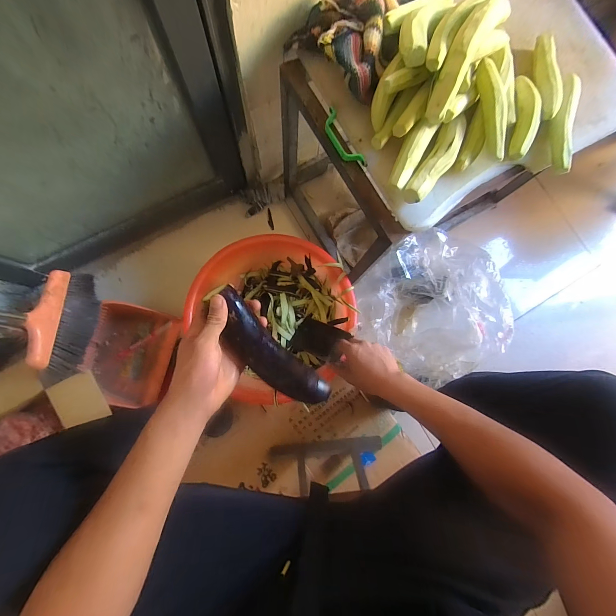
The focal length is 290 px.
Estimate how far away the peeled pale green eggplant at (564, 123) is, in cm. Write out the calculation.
Endpoints: (570, 74), (557, 172)
Physical size ≈ 18.0 cm
Size in the image = sqrt((570 - 557)^2 + (172 - 74)^2) = 99 px
Depth = focal length * physical size / size in the image = 290 * 18.0 / 99 = 52.7 cm
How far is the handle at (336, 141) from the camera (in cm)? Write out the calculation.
Endpoints: (329, 108), (365, 166)
Physical size ≈ 12.3 cm
Size in the image = sqrt((365 - 329)^2 + (166 - 108)^2) = 68 px
Depth = focal length * physical size / size in the image = 290 * 12.3 / 68 = 52.5 cm
